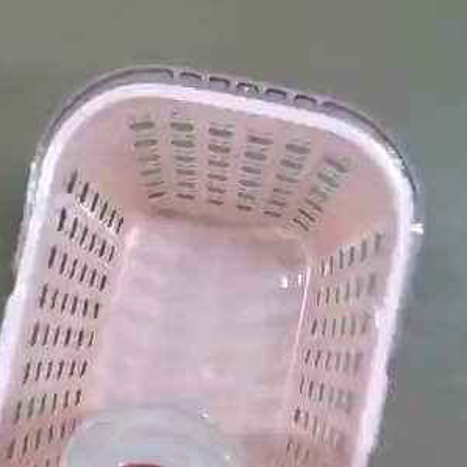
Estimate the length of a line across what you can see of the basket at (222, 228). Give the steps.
Actual span ~ 19.2 cm
Edge pixels: (6, 307), (386, 382)
Span in the image = sqrt((386 - 6)**2 + (382 - 307)**2) = 387 px
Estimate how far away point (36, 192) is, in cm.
30.0
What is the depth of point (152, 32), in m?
0.48
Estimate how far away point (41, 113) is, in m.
0.48
